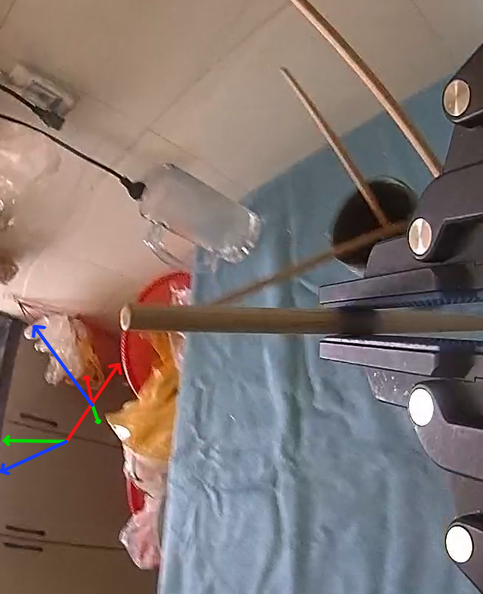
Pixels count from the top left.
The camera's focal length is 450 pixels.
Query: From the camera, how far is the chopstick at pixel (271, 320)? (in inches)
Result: 4.3 in.
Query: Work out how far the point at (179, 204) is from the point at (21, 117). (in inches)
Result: 13.9 in.
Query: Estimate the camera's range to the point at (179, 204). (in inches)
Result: 21.7 in.
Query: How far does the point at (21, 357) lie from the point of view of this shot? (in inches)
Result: 52.1 in.
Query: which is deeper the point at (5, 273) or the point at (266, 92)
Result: The point at (5, 273).
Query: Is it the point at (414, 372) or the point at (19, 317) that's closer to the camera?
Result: The point at (414, 372).
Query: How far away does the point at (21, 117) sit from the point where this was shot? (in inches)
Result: 25.1 in.
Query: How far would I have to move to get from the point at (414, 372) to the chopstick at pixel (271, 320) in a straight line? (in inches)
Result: 1.5 in.
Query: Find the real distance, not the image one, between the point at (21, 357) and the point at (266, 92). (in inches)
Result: 45.1 in.
